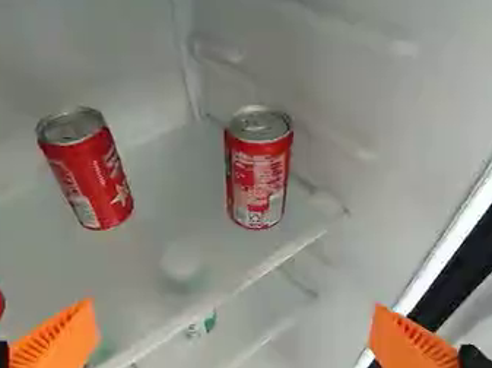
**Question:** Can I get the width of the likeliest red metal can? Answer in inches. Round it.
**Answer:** 2in.

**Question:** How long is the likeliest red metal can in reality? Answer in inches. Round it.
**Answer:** 4in.

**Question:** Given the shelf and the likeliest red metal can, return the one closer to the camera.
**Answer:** The likeliest red metal can.

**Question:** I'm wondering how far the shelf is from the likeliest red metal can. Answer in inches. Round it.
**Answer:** 5in.

